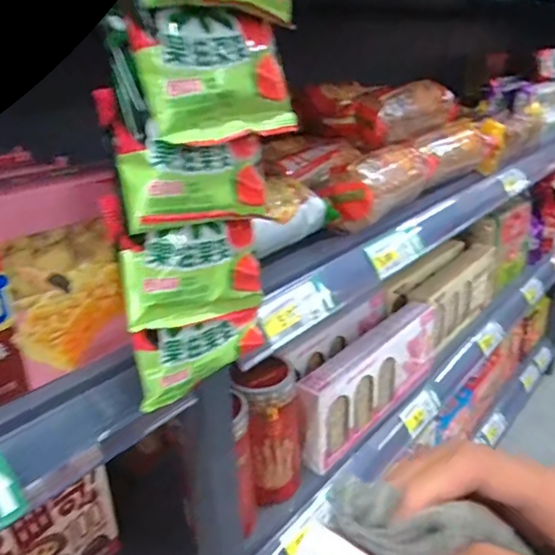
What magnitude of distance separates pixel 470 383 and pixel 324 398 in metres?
0.538

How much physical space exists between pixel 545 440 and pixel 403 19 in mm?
1046

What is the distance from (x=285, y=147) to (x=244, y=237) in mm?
415

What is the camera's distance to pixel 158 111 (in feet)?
0.857

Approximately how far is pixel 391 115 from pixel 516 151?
15.12 inches

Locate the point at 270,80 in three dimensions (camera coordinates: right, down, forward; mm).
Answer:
(-4, -115, 313)

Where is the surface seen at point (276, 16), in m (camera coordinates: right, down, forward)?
(0.000, -0.146, 0.298)

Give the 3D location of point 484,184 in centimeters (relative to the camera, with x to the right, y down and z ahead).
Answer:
(31.6, -14.3, 82.4)

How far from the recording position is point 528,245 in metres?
1.182

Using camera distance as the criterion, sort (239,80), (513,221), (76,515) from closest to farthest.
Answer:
(239,80) < (76,515) < (513,221)

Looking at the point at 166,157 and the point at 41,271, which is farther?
the point at 41,271

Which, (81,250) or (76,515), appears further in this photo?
(76,515)

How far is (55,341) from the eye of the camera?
34.0cm

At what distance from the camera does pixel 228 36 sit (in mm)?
282

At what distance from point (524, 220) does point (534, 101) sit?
0.249m

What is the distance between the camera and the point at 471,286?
3.031 ft

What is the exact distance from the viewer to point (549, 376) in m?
1.462

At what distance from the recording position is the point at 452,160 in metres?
0.732

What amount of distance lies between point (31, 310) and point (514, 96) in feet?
3.262

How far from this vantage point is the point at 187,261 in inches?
11.95

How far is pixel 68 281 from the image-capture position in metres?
0.333

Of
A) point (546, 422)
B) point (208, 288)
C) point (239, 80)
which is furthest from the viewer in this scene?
point (546, 422)

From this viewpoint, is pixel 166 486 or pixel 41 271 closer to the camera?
pixel 41 271
